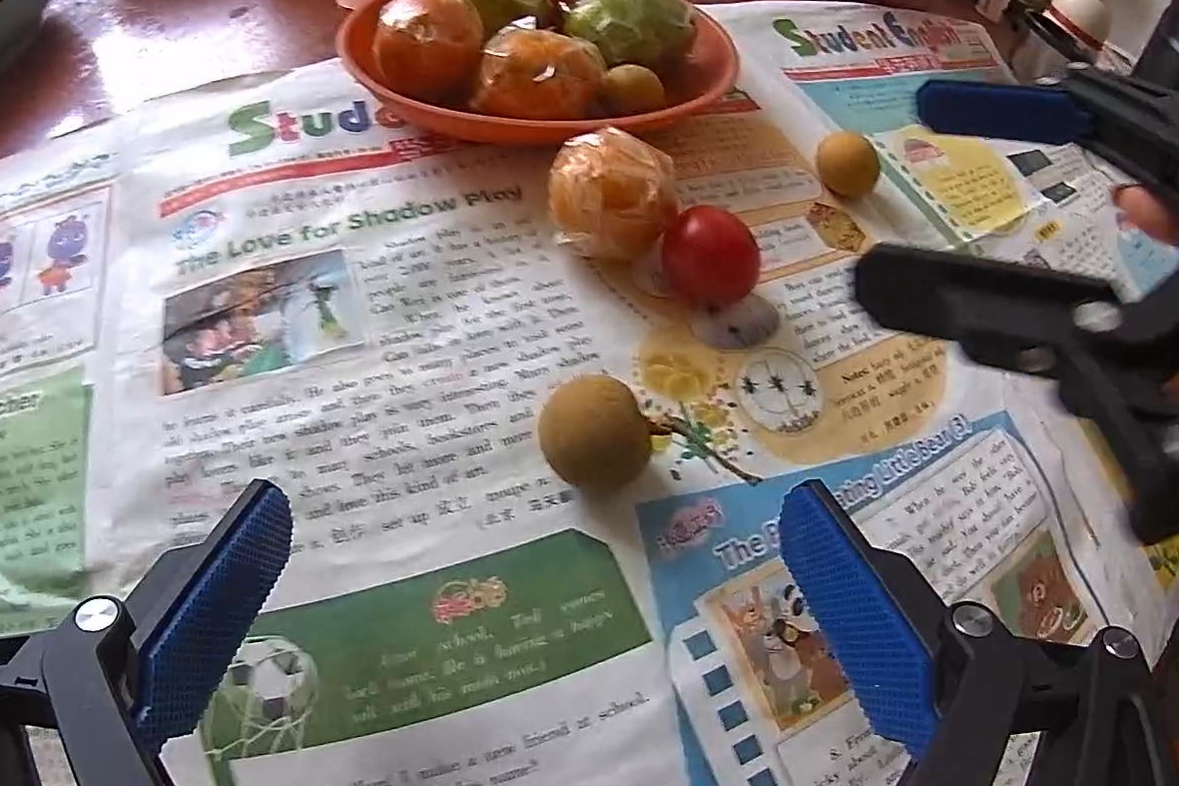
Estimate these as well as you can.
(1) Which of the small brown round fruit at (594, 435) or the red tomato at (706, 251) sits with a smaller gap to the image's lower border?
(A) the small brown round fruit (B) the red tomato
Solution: A
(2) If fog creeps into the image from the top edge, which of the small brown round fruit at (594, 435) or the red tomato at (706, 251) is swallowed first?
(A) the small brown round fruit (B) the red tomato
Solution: B
